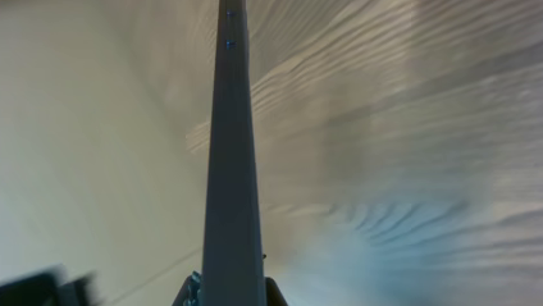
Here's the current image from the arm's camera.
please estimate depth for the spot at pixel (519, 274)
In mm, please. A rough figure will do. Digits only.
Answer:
302
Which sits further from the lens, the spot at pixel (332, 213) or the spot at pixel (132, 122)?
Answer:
spot at pixel (132, 122)
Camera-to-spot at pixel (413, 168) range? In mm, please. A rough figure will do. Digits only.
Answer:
337
